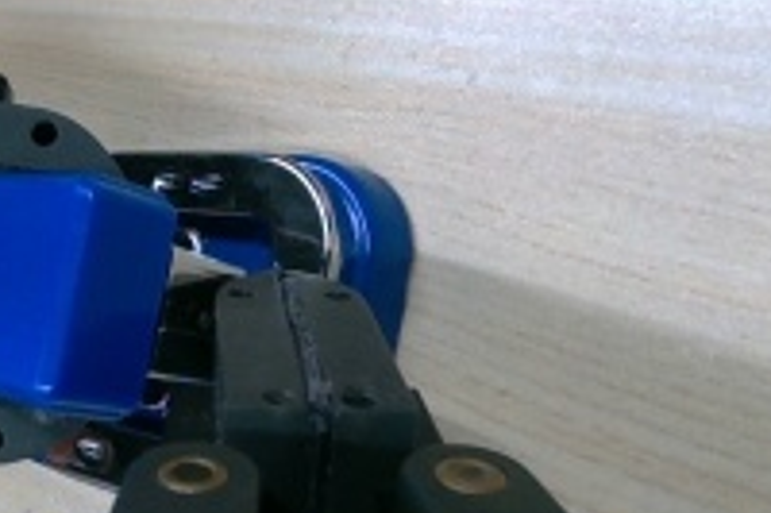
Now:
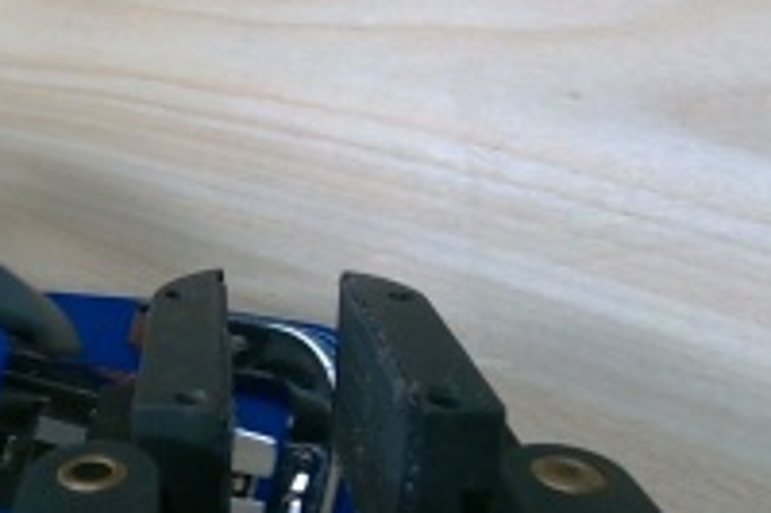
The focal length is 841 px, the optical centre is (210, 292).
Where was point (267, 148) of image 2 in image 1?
out of view
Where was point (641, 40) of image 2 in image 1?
out of view
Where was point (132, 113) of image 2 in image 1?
out of view
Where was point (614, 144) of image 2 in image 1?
out of view
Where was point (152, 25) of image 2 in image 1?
out of view
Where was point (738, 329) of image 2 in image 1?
out of view
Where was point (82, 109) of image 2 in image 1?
out of view
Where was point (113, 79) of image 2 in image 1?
out of view
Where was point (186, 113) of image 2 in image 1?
out of view
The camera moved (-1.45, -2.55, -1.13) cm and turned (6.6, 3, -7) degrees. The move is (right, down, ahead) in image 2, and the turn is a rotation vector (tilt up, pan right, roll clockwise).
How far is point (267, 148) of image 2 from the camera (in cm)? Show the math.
Same point in image 1: out of view, so can't triangulate
Estimated depth ≈ 18.3 cm
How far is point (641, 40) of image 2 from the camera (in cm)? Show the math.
Same point in image 1: out of view, so can't triangulate
Estimated depth ≈ 14.8 cm
